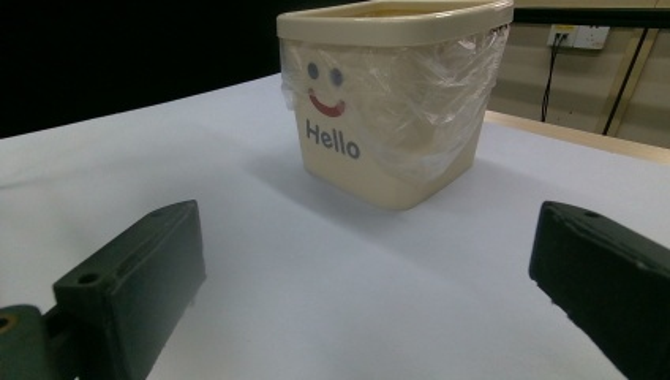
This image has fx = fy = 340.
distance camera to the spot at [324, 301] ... 21.1 centimetres.
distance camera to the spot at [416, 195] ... 28.8 centimetres.
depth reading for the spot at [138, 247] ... 6.7 centimetres.
